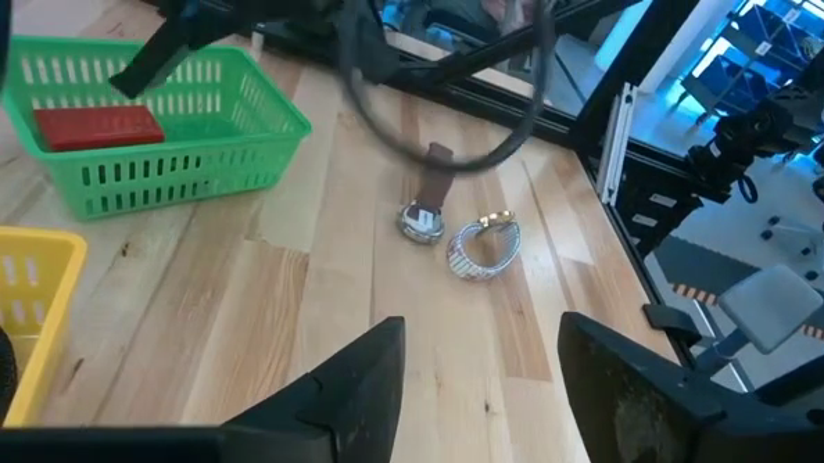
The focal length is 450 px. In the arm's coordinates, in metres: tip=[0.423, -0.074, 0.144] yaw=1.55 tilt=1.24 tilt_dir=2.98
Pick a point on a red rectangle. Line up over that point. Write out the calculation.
Red rectangle: pixel (78, 129)
Going straight down, the gripper lands: below the image
Offset right in the image ≈ -0.211 m
Offset up in the image ≈ 0.191 m
Image right, in the arm's axes = (cos(yaw), sin(yaw)) = (cos(1.55), sin(1.55)) = (0.021, 1.000)
Image up, in the arm's axes = (-sin(yaw), cos(yaw)) = (-1.000, 0.021)
Move = offset right × image right + offset up × image up = -0.211 × (0.021, 1.000) + 0.191 × (-1.000, 0.021) = (-0.195, -0.207) m
Goal = tip + move = (0.423, -0.074) + (-0.195, -0.207) = (0.228, -0.281) m
Distance to move = √((-0.195)² + (-0.207)²) = 0.284 m
Lined up before the move (within 0.02 m)? 0.284 ≥ 0.02, so no
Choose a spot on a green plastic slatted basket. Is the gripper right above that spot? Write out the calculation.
Green plastic slatted basket: pixel (100, 185)
Going straight down, the gripper lands: below the image
Offset right in the image ≈ -0.169 m
Offset up in the image ≈ 0.138 m
Image right, in the arm's axes = (cos(yaw), sin(yaw)) = (cos(1.55), sin(1.55)) = (0.021, 1.000)
Image up, in the arm's axes = (-sin(yaw), cos(yaw)) = (-1.000, 0.021)
Move = offset right × image right + offset up × image up = -0.169 × (0.021, 1.000) + 0.138 × (-1.000, 0.021) = (-0.142, -0.166) m
Goal = tip + move = (0.423, -0.074) + (-0.142, -0.166) = (0.281, -0.240) m
Distance to move = √((-0.142)² + (-0.166)²) = 0.218 m
Lined up (within 0.02 m)? 0.218 ≥ 0.02, so no
